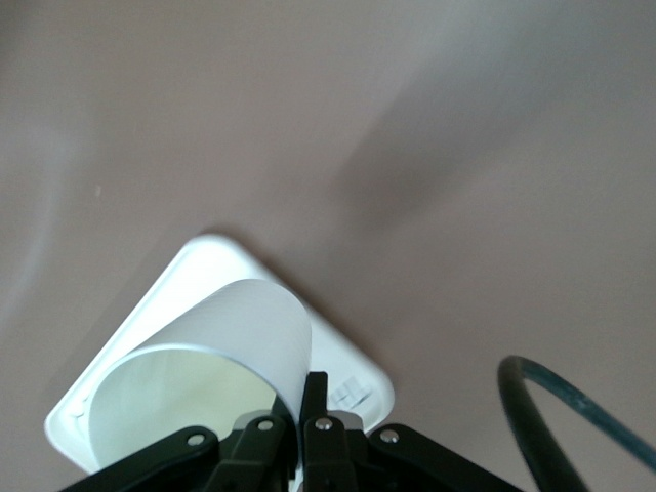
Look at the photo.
- the tray at (x=175, y=282) distance from viewpoint (mm): 334
- point (x=396, y=185) camera depth (mm): 290
